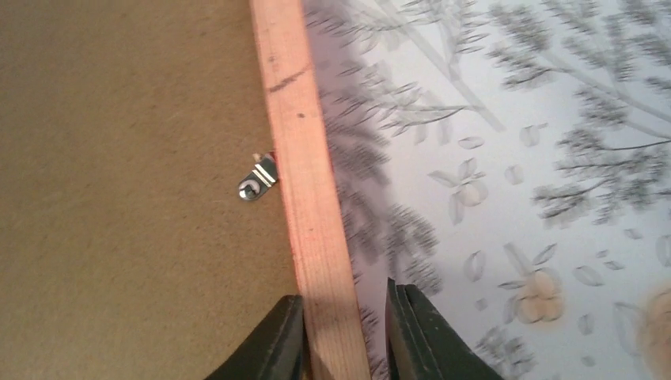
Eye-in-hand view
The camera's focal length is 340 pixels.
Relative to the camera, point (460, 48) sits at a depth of 4.9 inches.
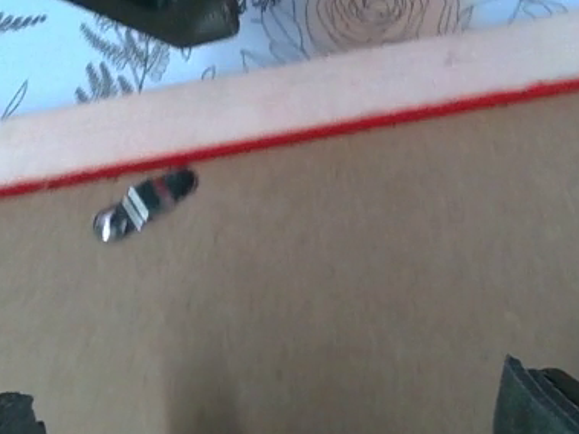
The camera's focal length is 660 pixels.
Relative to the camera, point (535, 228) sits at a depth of 5.3 inches.
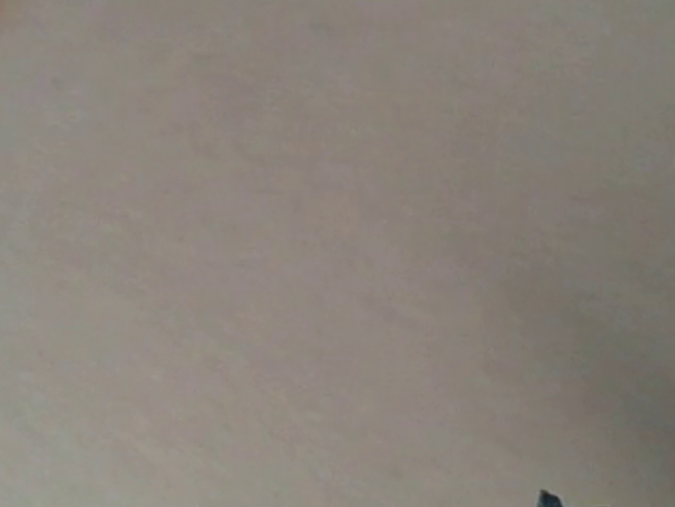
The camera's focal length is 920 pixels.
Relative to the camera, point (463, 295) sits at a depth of 7.0 inches.
